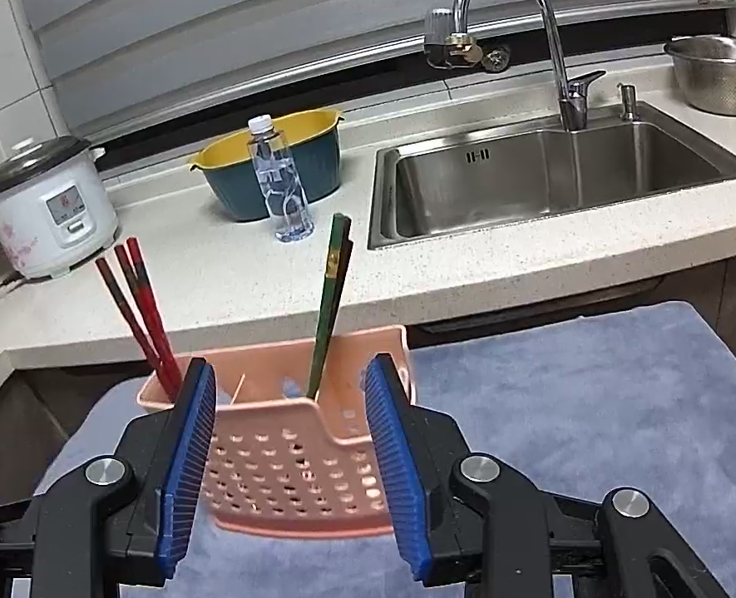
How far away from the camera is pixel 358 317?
21.98 inches

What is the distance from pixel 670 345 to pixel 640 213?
0.634 ft

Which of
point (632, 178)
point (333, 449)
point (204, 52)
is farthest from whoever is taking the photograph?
point (204, 52)

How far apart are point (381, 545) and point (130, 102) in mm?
1084

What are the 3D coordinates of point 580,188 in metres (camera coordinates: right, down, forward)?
(0.423, -0.204, 0.935)

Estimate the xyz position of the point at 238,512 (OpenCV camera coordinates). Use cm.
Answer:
(-9.6, 17.1, 37.4)

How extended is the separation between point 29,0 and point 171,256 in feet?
2.646

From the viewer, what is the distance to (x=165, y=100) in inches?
40.70

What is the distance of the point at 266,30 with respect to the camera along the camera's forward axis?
948mm

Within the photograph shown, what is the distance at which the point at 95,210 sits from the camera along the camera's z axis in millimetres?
845

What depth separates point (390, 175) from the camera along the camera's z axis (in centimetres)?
88.2

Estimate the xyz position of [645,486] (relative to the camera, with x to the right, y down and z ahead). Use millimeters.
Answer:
(205, 138, 319)

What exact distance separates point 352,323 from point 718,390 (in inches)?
15.07

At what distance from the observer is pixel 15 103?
3.251ft

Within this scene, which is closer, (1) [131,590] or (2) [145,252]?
(1) [131,590]

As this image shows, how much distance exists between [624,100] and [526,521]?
100.1 centimetres

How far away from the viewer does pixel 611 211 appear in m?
0.575

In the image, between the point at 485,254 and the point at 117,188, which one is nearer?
the point at 485,254

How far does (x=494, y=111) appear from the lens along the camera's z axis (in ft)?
3.206

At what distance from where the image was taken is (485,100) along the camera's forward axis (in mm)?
966

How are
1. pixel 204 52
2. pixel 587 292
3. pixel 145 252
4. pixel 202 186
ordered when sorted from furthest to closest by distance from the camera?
pixel 202 186 → pixel 204 52 → pixel 145 252 → pixel 587 292

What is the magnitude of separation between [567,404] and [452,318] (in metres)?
0.180
